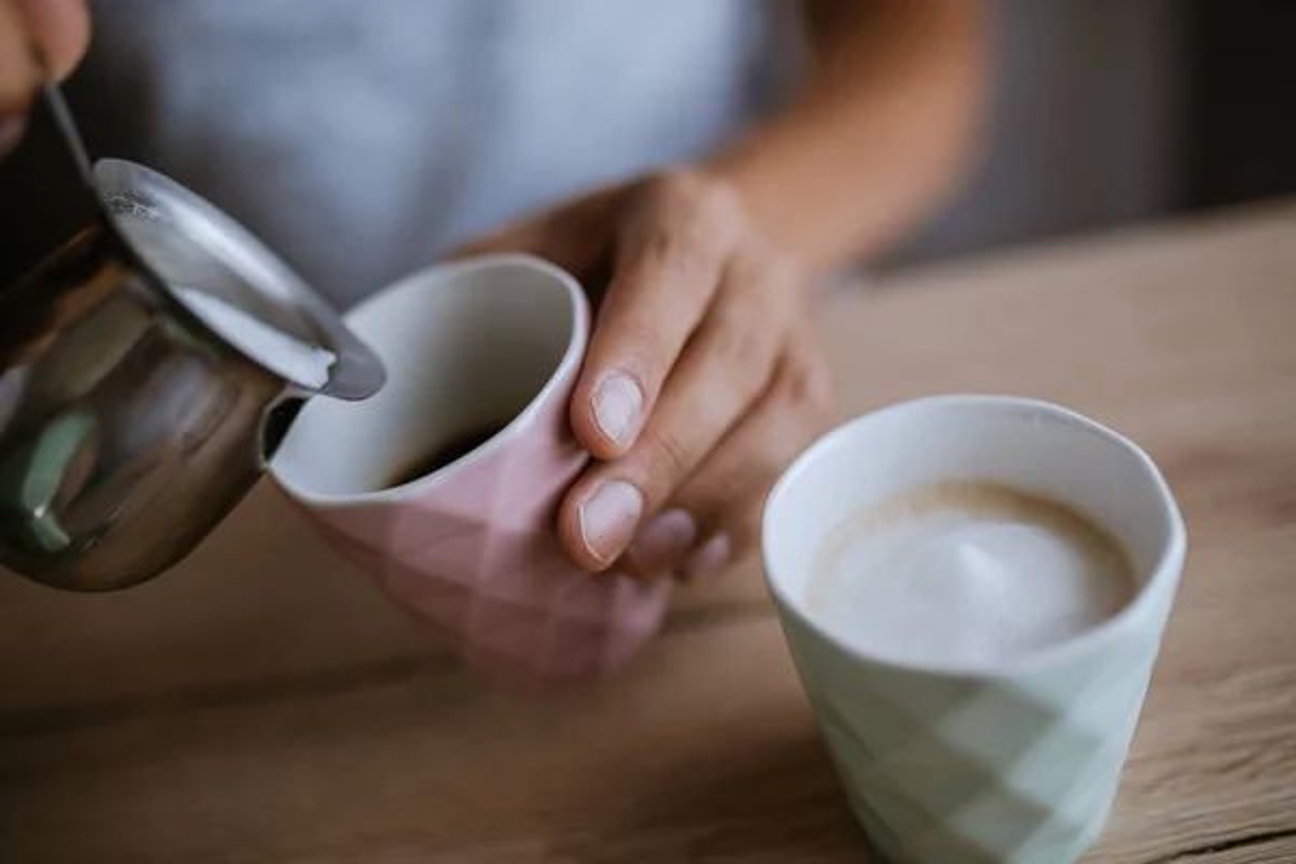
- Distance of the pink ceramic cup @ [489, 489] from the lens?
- 39.4cm.
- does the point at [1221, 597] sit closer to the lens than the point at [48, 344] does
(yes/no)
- No.
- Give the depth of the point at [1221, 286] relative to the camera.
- 53.0cm.
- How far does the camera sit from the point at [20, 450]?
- 35.9cm.
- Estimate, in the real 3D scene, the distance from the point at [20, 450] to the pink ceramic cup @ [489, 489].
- 8.9cm.
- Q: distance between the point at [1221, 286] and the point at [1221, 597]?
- 12.8cm.
